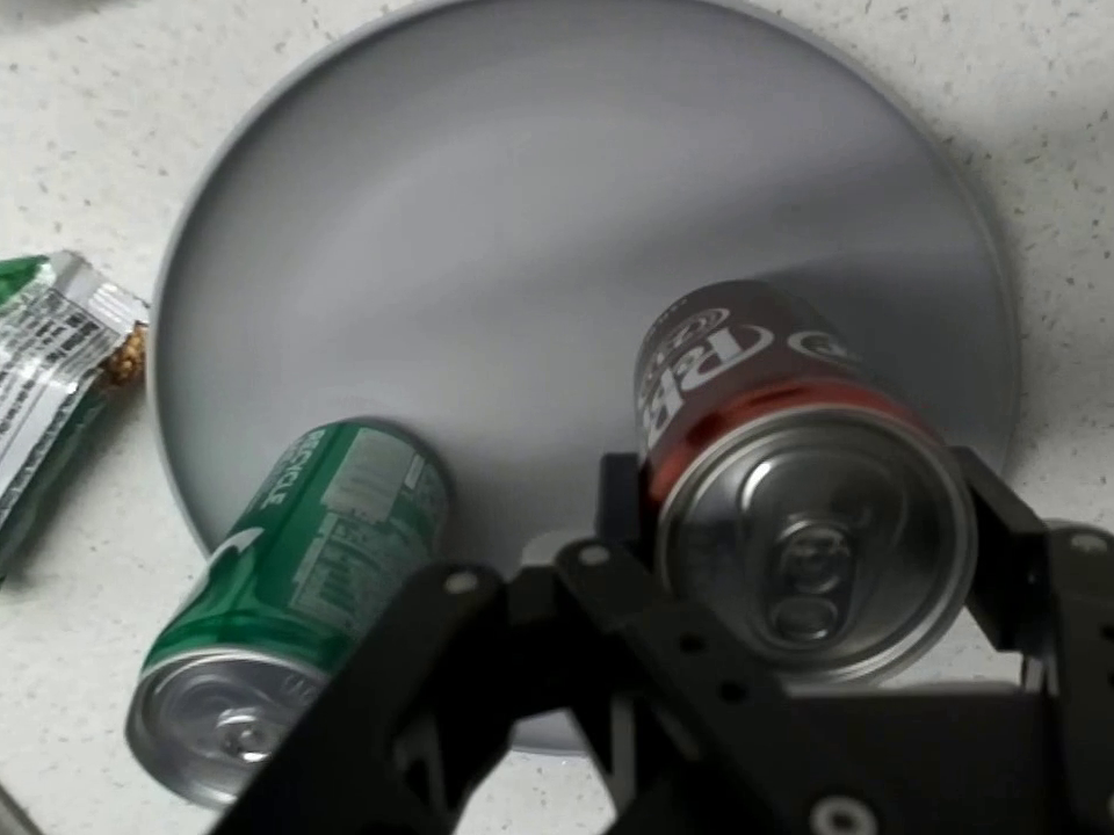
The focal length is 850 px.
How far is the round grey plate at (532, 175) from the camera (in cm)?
24.5
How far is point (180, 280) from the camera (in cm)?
24.0
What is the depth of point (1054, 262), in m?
0.261
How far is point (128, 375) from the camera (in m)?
0.251
